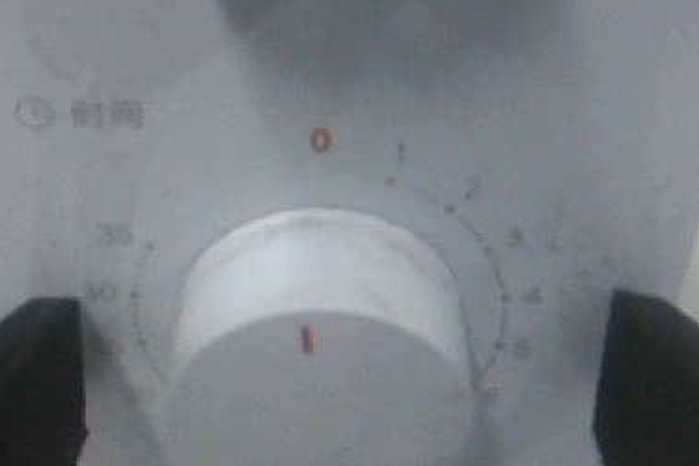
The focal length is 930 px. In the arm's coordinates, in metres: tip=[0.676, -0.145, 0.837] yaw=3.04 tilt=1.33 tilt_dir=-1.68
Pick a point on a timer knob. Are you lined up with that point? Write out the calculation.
Timer knob: at (315, 364)
Where the gripper would land if it went straight down: (340, 362)
Offset right in the picture ≈ -0.003 m
Offset up in the picture ≈ -0.007 m
Picture right, in the arm's axes = (cos(yaw), sin(yaw)) = (cos(3.04), sin(3.04)) = (-0.995, 0.101)
Picture up, in the arm's axes = (-sin(yaw), cos(yaw)) = (-0.101, -0.995)
Move = offset right * picture right + offset up * picture up = -0.003 * (-0.995, 0.101) + (-0.007) * (-0.101, -0.995) = (0.004, 0.007) m
Target = tip + move = (0.676, -0.145) + (0.004, 0.007) = (0.680, -0.138) m
Distance to move = sqrt(0.004^2 + 0.007^2) = 0.008 m
Lined up (within 0.02 m)? 0.008 < 0.02, so yes
